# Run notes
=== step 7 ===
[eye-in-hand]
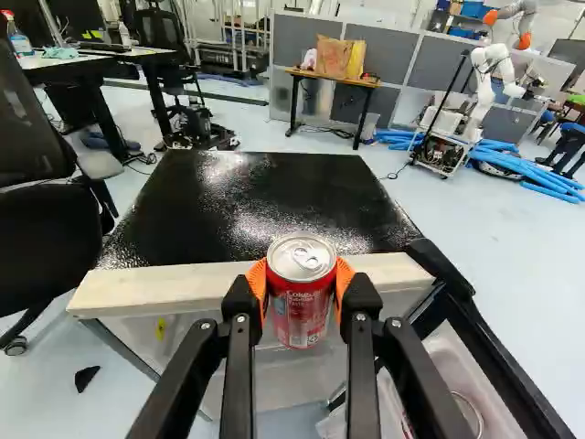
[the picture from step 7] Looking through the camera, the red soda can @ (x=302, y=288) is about 15 centimeters away.
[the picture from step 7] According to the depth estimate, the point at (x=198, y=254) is 28 centimeters from the camera.
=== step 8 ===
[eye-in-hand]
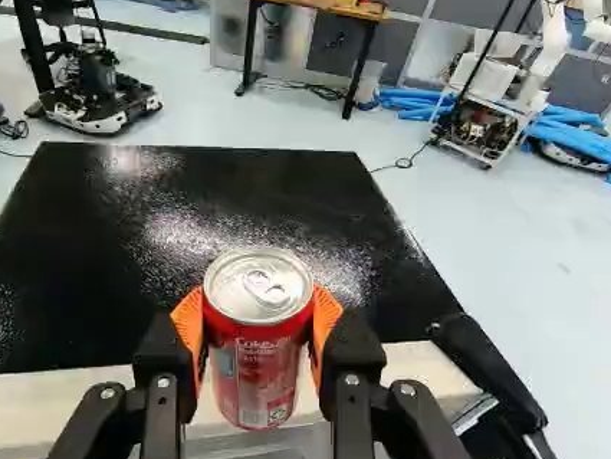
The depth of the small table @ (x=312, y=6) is 231 centimeters.
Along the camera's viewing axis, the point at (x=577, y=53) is 303 centimeters out.
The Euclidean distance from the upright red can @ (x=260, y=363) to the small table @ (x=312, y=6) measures 263 centimeters.
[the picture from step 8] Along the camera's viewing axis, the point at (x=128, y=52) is 307 centimeters out.
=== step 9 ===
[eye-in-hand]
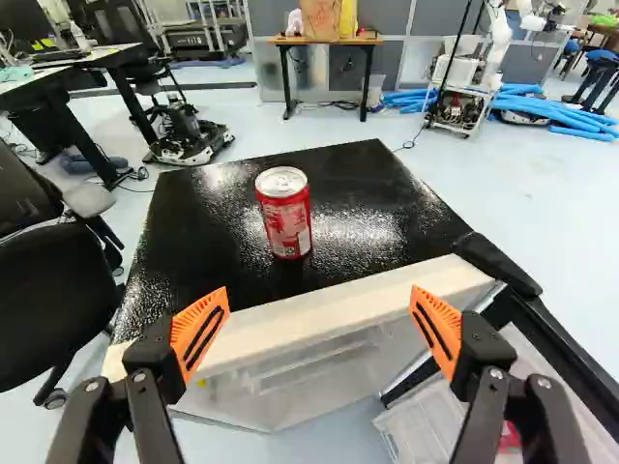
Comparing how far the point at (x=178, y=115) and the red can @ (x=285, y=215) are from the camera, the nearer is the red can @ (x=285, y=215).
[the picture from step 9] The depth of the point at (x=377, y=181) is 41 centimeters.
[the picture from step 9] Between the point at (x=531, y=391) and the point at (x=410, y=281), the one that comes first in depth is the point at (x=531, y=391).
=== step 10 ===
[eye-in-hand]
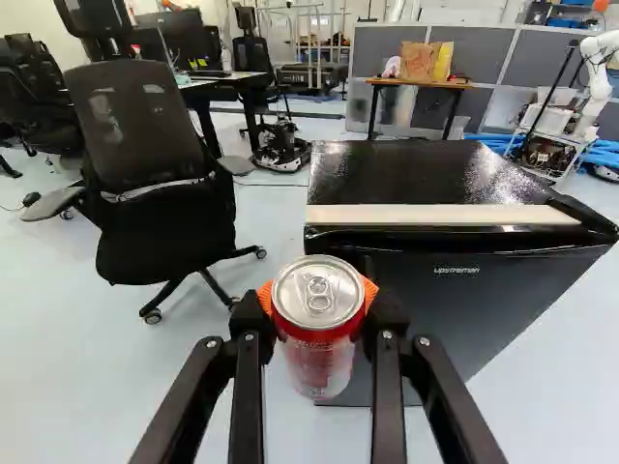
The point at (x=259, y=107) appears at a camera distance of 291 centimeters.
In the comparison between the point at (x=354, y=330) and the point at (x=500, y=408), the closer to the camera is the point at (x=354, y=330).
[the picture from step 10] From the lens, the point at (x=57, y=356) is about 95 centimeters away.
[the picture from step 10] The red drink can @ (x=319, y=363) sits 14 centimeters from the camera.
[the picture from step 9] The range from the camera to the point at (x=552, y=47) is 241 centimeters.
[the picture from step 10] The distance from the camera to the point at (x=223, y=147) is 295 centimeters.
